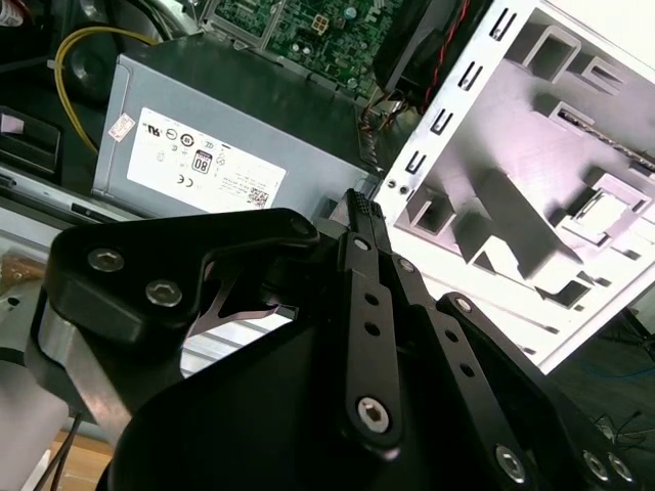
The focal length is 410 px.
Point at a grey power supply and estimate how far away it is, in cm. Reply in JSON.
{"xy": [215, 130], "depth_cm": 20.4}
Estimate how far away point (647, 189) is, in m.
0.372
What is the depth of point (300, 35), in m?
0.303
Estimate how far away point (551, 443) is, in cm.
8.2
